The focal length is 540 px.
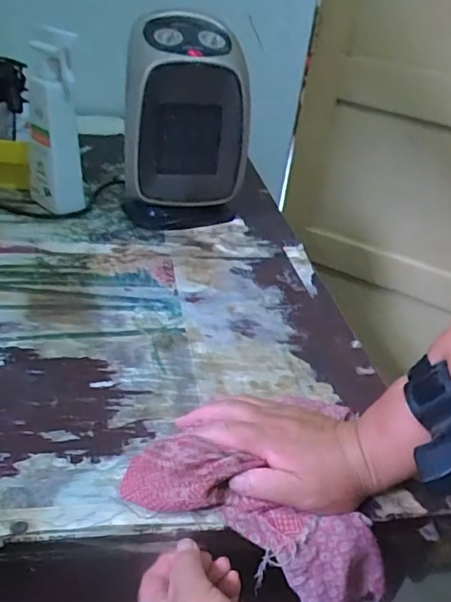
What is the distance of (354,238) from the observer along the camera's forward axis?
1771 mm

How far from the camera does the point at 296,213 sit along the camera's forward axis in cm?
175.8

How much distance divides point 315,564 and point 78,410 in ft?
0.802

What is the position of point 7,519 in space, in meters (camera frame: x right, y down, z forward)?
(-0.159, 0.159, 0.377)

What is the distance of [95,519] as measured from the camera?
1.262ft

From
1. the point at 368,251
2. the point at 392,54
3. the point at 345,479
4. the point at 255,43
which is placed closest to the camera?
the point at 345,479

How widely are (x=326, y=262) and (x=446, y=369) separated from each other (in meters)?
1.415

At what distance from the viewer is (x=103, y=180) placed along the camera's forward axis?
101.9cm

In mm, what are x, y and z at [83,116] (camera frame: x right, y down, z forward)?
(-361, -461, 1424)

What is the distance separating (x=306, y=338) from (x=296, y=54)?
3.599 ft

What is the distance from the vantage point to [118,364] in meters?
0.552

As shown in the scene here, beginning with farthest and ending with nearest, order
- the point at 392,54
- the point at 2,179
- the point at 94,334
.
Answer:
the point at 392,54 > the point at 2,179 > the point at 94,334

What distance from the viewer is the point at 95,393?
1.681 feet

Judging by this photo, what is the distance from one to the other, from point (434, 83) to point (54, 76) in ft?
3.525

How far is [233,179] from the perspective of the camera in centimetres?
87.7

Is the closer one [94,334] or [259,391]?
[259,391]

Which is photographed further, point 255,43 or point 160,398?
point 255,43

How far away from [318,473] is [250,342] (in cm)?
23.7

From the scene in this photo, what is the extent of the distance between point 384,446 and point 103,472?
0.221m

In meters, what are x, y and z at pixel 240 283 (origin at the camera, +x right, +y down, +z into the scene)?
(0.020, -0.022, 0.735)

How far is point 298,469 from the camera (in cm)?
39.5

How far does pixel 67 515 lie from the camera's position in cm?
38.6

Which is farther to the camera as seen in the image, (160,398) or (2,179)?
(2,179)
